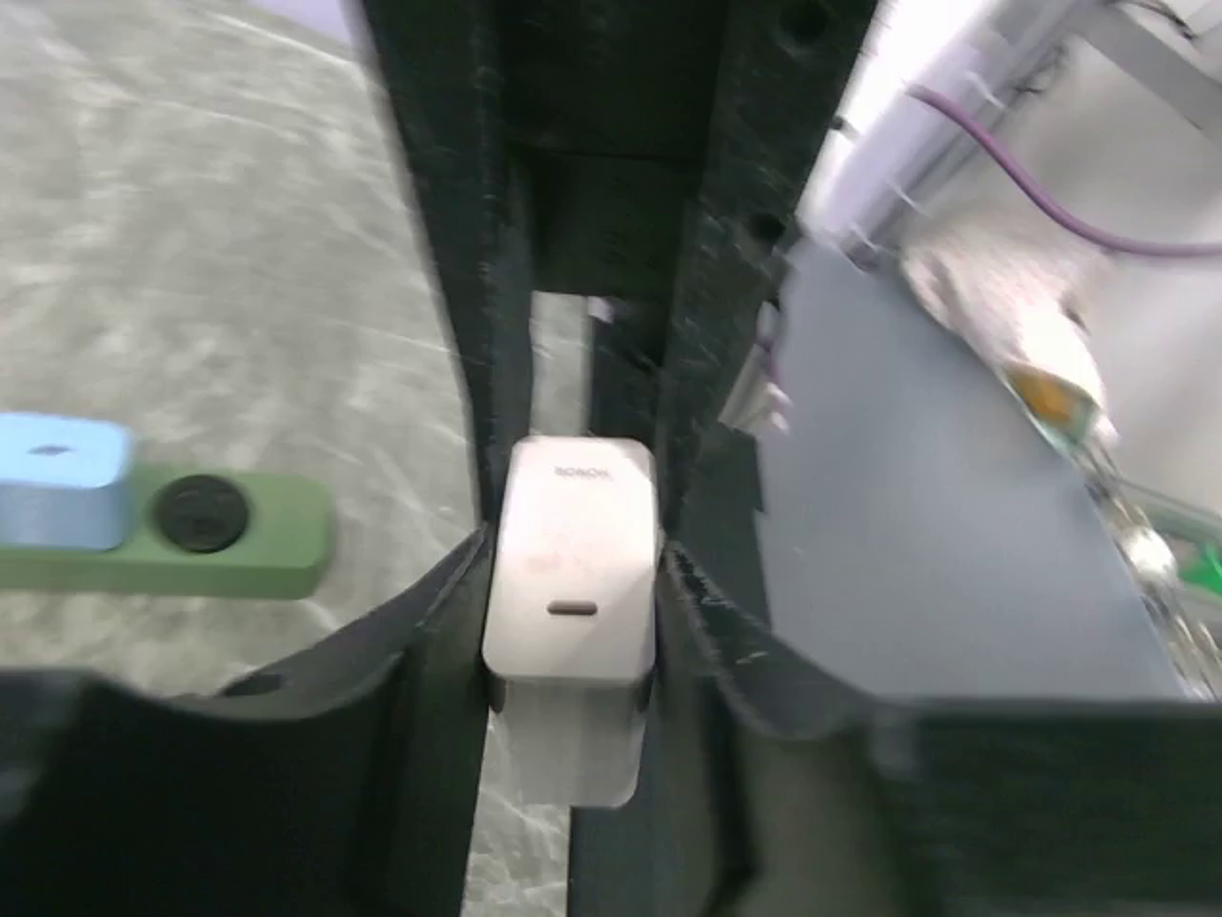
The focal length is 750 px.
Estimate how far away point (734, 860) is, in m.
0.06
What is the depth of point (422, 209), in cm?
12.8
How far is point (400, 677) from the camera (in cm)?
7.9
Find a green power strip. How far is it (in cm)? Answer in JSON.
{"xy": [277, 562], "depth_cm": 30.1}
